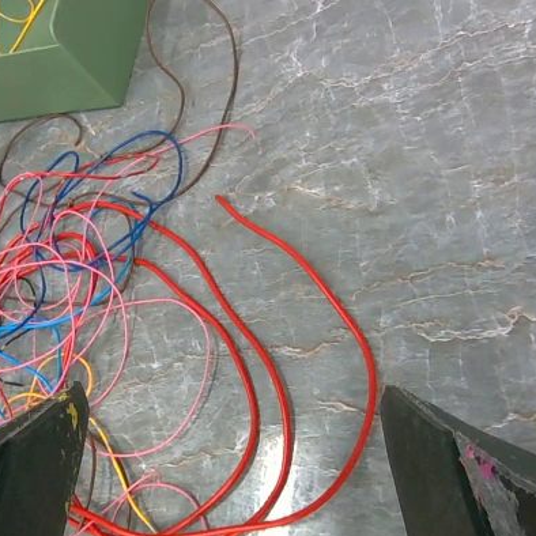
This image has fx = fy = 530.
Operator: Relative to the gripper, how far over to the left or right is the green box seen at (72, 64)?
Robot: Left by 4 inches.
Operator: How much approach distance remains between the fingertips and the green box seen at (72, 64)?
Robot: Approximately 9 inches.
